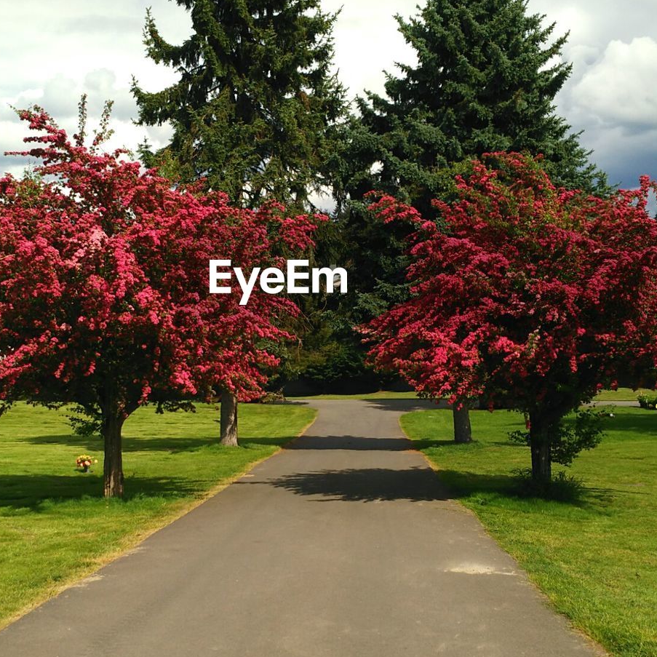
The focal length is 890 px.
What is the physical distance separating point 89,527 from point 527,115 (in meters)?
21.0

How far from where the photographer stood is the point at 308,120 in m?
29.3

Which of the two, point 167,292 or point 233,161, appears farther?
point 233,161

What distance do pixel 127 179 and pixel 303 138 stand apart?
1429 centimetres

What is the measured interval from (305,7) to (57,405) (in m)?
18.1

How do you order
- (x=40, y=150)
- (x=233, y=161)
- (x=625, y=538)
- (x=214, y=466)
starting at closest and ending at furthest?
(x=625, y=538), (x=40, y=150), (x=214, y=466), (x=233, y=161)

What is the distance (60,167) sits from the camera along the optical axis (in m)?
15.2

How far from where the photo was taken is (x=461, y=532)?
42.7 ft

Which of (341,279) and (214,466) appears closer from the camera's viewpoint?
(214,466)

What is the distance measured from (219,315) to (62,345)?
269cm

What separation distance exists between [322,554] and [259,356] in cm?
542

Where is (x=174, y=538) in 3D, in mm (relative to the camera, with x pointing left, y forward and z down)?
(2110, 12425, 2878)

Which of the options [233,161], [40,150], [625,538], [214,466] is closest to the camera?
[625,538]

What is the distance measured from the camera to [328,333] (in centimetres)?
2939

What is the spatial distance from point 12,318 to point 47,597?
636 centimetres

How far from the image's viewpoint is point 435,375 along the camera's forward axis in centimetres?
1475

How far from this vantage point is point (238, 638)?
25.0 feet

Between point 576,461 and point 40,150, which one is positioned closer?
point 40,150

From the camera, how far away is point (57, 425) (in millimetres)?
39671

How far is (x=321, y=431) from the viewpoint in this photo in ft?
114

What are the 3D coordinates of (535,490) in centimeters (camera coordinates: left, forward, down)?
(-375, 1643, 292)

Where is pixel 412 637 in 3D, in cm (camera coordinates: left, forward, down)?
(-71, 768, 259)

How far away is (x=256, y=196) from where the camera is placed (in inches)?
1139
